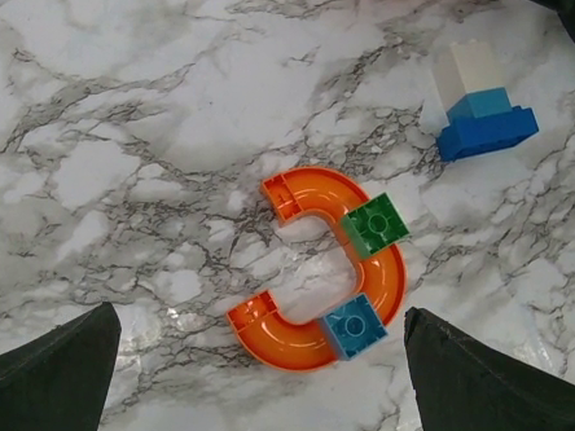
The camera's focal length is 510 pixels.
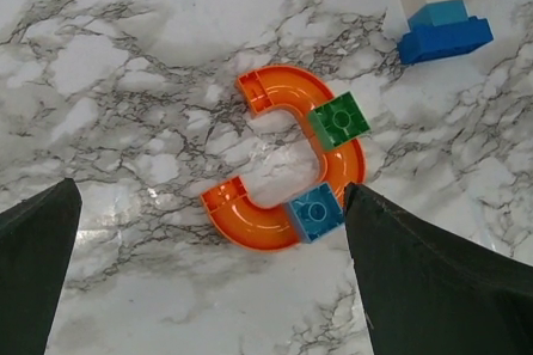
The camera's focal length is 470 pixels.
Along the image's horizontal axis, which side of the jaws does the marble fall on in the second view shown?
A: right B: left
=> B
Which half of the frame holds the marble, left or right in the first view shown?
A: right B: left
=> B
